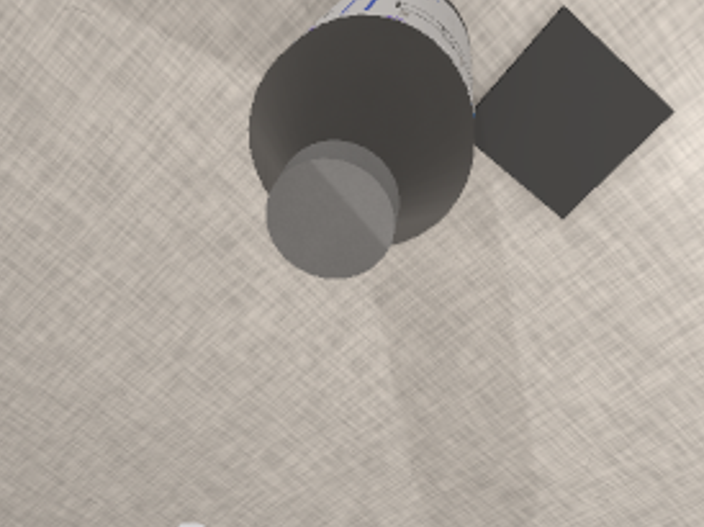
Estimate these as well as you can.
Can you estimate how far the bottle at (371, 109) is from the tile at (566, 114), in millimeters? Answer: Estimated: 170 mm.
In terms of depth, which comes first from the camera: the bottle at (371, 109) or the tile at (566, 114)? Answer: Should be the bottle.
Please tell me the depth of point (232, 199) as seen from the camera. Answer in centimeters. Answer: Maybe 36.7 cm.
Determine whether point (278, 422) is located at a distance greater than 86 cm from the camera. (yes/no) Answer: No
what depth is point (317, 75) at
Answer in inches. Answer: It's about 7.4 in away.
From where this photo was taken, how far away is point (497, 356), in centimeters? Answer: That's 38.8 cm.
